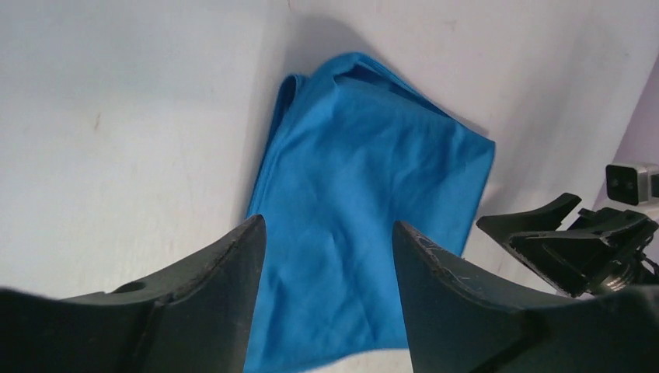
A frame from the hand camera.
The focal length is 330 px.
camera to the spot at pixel <351, 99> longer than camera to the spot at pixel <194, 36>? Write 1 for yes and 0 for no.
Answer: 1
Please estimate how far the spot at pixel <409, 57> lies from the napkin at <365, 202>. (Unit: meters) Just the number.
Answer: 0.115
What is the distance between the camera and the napkin at <365, 202>? (Unit: meters) Just the number.
Answer: 0.265
Camera distance of the spot at pixel <350, 113>? (Unit: meters) Just the number.
Answer: 0.220
Depth of the spot at pixel <546, 100> from the viewer? (Unit: meters) Just the number.
Answer: 0.398
Can you tell how far the spot at pixel <409, 57> is from the camera? (Unit: meters) Just the number.
Answer: 0.250
